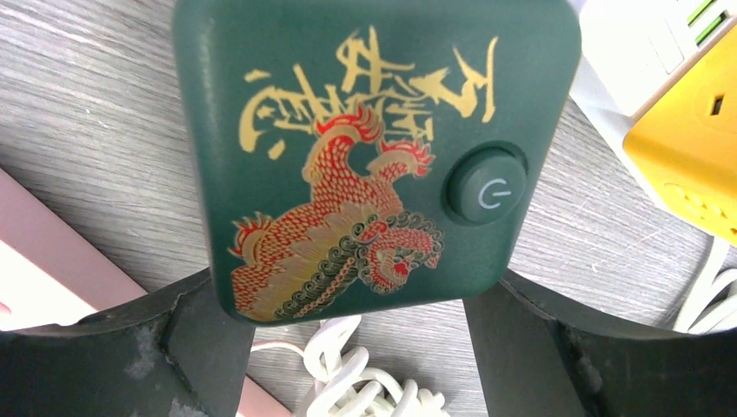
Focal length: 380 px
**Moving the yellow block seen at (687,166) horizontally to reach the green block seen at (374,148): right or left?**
left

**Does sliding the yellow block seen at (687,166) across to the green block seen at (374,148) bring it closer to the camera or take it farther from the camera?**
closer

